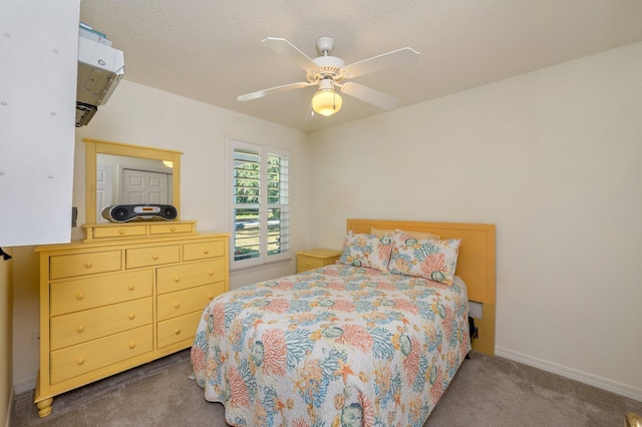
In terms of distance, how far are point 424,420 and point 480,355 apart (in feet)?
4.17

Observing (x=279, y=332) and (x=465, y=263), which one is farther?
(x=465, y=263)

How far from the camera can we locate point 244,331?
1.56 m

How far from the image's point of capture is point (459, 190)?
109 inches

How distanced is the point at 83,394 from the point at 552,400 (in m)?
3.26

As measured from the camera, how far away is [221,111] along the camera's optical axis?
10.4 ft

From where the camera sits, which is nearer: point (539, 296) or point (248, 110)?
point (539, 296)

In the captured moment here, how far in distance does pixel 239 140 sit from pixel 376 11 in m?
2.16

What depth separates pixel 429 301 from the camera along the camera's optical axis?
6.33 ft

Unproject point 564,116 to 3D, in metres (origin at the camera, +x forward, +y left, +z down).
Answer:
(2.21, -1.92, -0.76)

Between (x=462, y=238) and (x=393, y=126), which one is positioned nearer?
(x=462, y=238)

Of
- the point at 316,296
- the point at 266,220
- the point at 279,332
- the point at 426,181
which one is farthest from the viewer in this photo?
the point at 266,220

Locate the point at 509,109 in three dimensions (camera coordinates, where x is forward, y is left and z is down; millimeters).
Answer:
(2463, -1649, -910)

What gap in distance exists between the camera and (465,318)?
232 centimetres

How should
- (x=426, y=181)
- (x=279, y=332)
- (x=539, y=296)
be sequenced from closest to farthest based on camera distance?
(x=279, y=332)
(x=539, y=296)
(x=426, y=181)

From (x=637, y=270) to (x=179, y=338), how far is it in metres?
3.51

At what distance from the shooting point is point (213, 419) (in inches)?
68.9

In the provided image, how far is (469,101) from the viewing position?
2684 mm

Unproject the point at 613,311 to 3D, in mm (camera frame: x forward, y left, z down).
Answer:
(2029, -2112, 706)

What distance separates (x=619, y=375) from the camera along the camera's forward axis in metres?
2.00

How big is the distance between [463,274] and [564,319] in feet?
2.52

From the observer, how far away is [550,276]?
2.28 m

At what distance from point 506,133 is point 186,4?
2.60 metres
